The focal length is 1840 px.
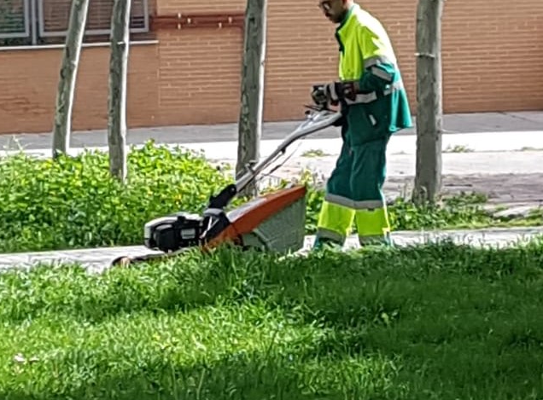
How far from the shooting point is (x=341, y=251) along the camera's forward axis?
35.4ft

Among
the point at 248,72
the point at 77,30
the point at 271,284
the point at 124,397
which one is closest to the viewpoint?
the point at 124,397

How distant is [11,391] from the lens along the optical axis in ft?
24.0

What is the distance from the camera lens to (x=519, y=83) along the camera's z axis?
26.6 m

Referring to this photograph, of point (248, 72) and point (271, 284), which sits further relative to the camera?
point (248, 72)

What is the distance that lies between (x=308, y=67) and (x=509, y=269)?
15.9 meters

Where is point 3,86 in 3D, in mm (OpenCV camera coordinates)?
(-3576, -1517, 24580)

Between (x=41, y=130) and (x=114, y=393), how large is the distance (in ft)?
58.3

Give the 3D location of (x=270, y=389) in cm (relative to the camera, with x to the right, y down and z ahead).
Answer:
(0, 74, 719)

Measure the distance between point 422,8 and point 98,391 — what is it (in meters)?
8.19

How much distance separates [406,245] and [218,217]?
4.49 ft

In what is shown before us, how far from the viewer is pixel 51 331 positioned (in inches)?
340

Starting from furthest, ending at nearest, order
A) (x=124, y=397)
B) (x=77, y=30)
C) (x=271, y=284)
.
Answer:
(x=77, y=30)
(x=271, y=284)
(x=124, y=397)

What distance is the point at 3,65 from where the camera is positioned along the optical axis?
24.6m

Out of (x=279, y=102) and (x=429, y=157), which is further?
(x=279, y=102)

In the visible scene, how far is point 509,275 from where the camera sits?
10.0 metres

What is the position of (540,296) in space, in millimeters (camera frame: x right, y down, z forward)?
(1353, 484, 9263)

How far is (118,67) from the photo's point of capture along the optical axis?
1668 cm

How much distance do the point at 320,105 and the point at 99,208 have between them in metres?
3.01

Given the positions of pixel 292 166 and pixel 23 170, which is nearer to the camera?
pixel 23 170

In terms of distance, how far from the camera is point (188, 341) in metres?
8.23

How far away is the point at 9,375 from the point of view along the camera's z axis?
24.9 feet

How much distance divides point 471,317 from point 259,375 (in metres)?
1.55
